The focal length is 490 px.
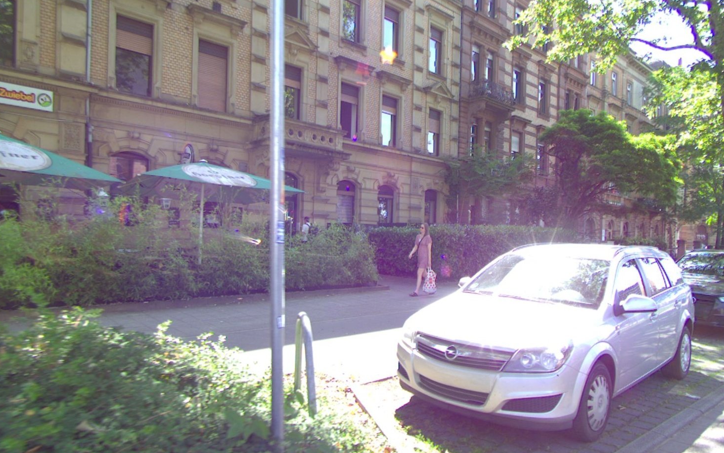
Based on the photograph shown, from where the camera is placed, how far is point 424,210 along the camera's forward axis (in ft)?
76.1

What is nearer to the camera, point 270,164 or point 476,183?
point 270,164

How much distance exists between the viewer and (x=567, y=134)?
68.6 feet

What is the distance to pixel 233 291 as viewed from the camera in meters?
9.82

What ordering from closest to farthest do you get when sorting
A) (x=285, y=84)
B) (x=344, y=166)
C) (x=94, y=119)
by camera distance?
(x=285, y=84) → (x=94, y=119) → (x=344, y=166)

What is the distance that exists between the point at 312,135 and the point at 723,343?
507 inches

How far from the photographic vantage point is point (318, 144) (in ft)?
56.9

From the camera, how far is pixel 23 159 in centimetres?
869

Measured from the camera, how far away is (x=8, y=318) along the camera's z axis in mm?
7034

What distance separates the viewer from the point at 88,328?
670 cm

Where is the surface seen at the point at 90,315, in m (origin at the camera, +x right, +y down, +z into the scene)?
(-4.32, 1.36, 7.57)

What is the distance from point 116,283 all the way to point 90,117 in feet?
23.2

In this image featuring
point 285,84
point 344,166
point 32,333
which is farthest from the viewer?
point 344,166

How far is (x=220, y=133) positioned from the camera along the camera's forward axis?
15958 millimetres

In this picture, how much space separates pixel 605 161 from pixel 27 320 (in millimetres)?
20051

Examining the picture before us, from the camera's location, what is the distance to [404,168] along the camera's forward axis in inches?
872

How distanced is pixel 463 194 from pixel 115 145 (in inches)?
632

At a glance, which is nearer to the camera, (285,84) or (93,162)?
(285,84)

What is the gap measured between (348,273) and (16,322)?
680cm

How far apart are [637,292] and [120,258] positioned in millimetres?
7613

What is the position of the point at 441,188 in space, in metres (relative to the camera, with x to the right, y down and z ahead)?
(3.86, -1.75, 24.08)

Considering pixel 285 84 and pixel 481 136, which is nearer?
pixel 285 84

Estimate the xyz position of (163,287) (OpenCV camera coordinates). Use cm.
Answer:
(-364, 108, 880)
